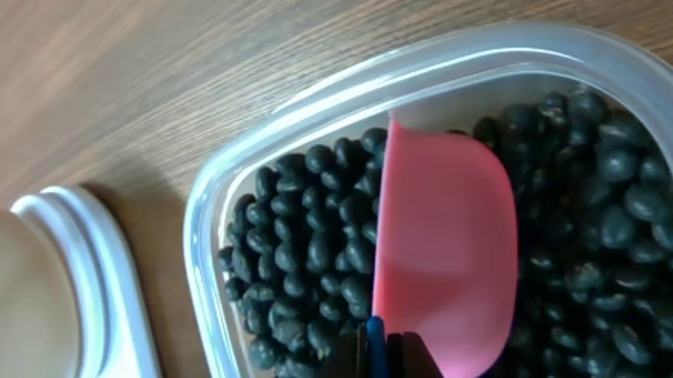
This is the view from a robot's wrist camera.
Looking through the camera, the surface at (523, 62) is about 10 centimeters away.
In terms of distance to the camera, between the surface at (507, 237) and the surface at (85, 116) the larger belongs to the surface at (85, 116).
The z-distance from the camera to the surface at (506, 125) is 13 centimeters.
The z-distance from the camera to the surface at (550, 149) is 13 centimeters.
The real-world distance between the surface at (506, 125) and the surface at (85, 116) is approximately 34 centimeters.
In camera coordinates, the surface at (581, 123) has a depth of 12 centimeters.
